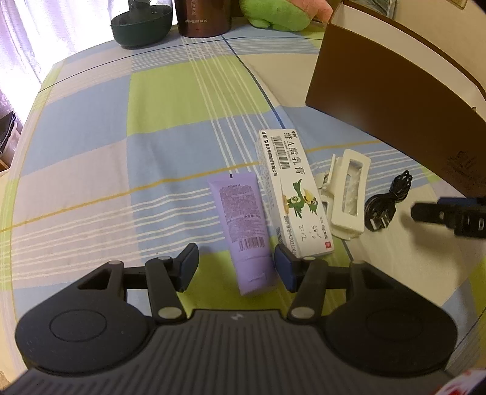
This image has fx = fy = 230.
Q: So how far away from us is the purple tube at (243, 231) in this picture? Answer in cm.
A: Roughly 16.6 cm.
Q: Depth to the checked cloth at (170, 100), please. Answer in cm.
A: Roughly 26.0 cm.
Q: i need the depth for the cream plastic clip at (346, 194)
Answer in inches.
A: Roughly 7.2 in.
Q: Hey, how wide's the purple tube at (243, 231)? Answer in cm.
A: Roughly 3.3 cm.
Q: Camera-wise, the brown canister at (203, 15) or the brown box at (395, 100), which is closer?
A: The brown box.
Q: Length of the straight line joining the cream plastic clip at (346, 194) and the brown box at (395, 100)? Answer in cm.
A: Roughly 13.1 cm.
